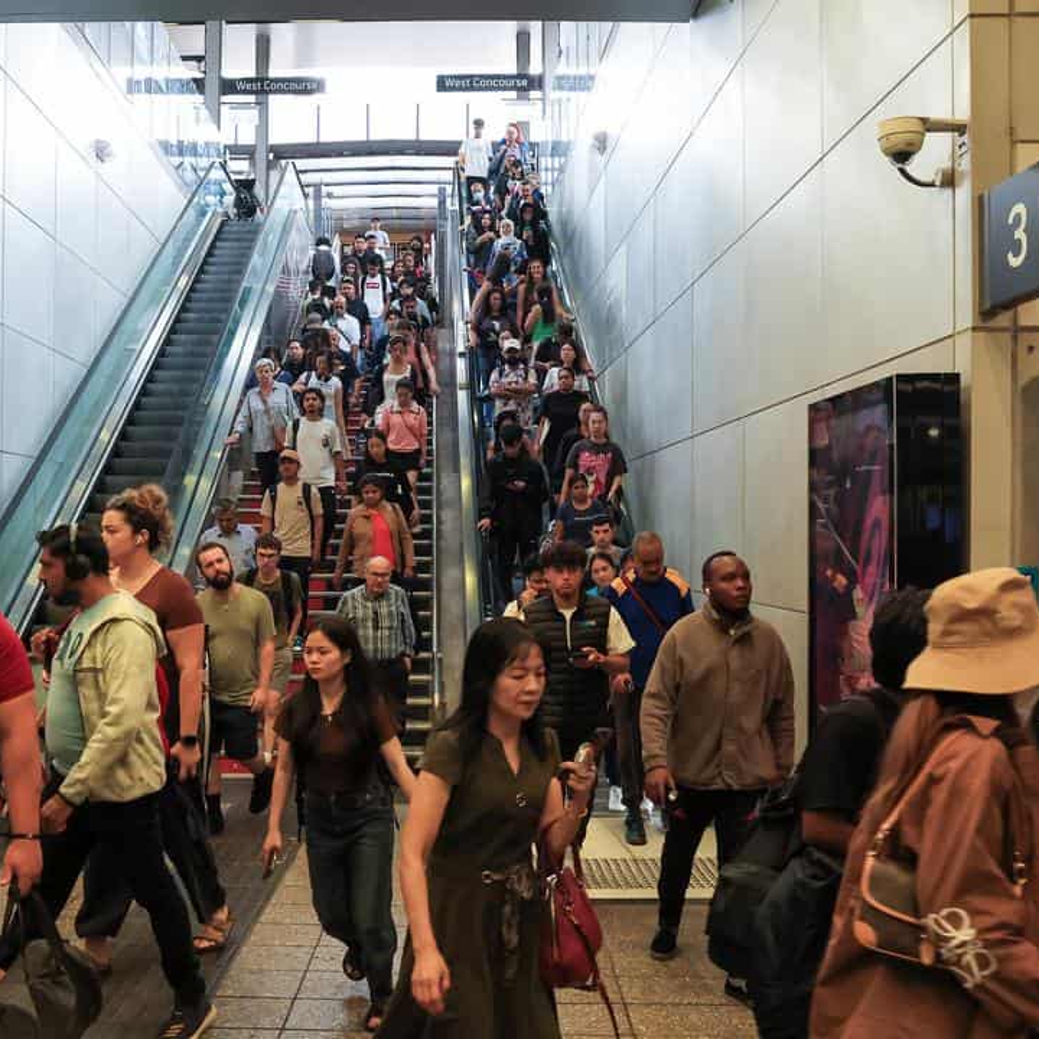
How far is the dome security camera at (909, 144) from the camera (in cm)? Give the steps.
Edge pixels: (877, 143), (968, 143)
Real span: about 37.5 cm
Apparent span = 968 - 877 = 91 px
Focal length: about 1380 px
Depth = focal length * real span / apparent span = 1380 * 37.5 / 91 = 568.7 cm
